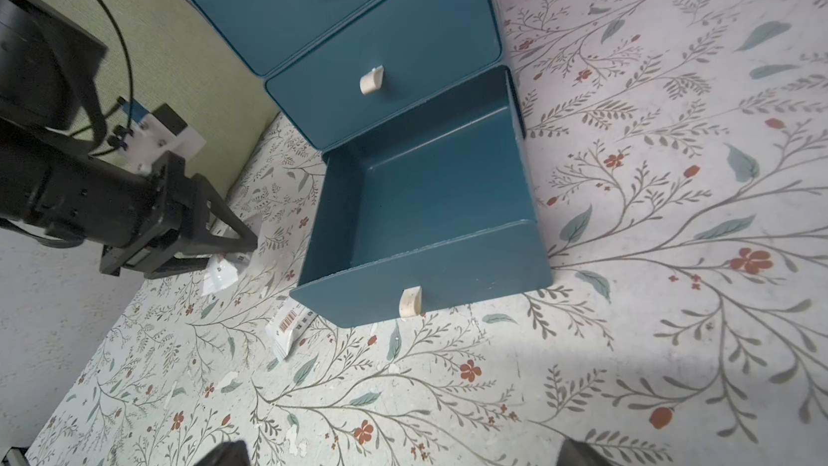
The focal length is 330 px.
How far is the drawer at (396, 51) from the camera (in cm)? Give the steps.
Real size ≈ 18.4 cm
Endpoints: (284, 110), (490, 3)
Size in pixels = √((490 − 284)² + (110 − 3)²) = 232 px
Distance from the camera = focal length × real size ÷ size in pixels = 330 × 18.4 ÷ 232 = 26.2 cm
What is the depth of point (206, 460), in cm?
8.4
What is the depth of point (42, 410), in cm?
57.8
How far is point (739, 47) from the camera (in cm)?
25.0
